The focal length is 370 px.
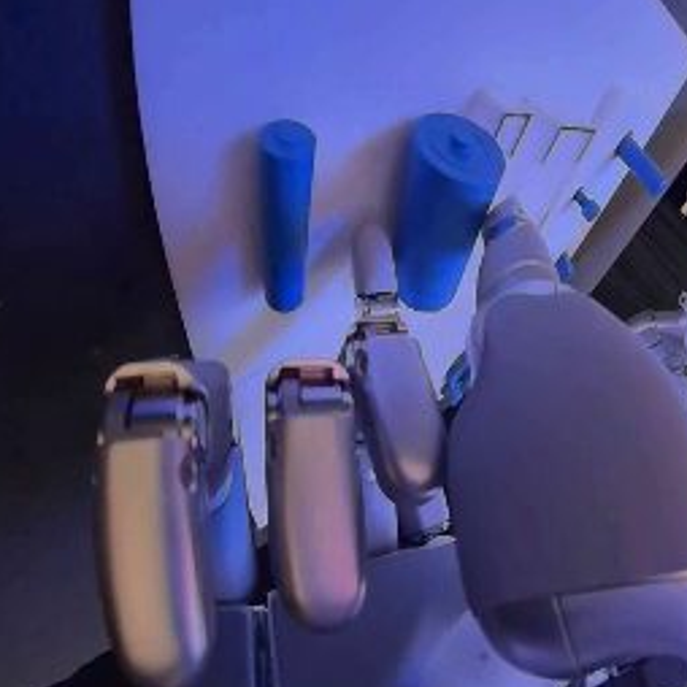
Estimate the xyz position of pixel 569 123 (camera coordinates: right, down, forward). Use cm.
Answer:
(11.4, -9.6, 15.2)

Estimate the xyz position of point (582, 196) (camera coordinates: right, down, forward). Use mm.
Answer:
(166, -87, 211)

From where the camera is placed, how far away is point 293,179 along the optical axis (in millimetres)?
92

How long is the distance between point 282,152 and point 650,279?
65.64 inches

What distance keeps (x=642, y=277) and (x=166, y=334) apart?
1.647 meters

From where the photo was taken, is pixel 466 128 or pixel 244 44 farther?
pixel 466 128

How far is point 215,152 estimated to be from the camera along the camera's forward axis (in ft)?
0.297

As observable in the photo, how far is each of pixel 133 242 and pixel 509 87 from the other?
0.456ft

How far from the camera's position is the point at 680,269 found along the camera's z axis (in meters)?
1.148

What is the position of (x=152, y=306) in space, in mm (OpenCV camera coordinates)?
(-63, -9, 114)

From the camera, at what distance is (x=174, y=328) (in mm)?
124

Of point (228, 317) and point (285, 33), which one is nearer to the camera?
point (285, 33)

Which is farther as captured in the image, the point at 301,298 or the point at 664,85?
the point at 664,85

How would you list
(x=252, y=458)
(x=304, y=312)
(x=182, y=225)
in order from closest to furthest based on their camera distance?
(x=182, y=225) → (x=304, y=312) → (x=252, y=458)

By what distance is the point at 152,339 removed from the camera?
0.399 ft

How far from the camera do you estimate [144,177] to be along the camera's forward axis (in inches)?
3.37

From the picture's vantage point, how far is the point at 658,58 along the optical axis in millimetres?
145

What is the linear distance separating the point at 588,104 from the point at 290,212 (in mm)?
169

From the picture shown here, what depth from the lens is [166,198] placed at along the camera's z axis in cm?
9.2

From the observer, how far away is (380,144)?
0.115 m

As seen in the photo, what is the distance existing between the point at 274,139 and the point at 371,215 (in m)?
0.056

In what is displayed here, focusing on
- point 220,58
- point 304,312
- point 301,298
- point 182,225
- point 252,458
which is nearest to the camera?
point 220,58

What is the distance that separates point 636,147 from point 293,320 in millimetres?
248
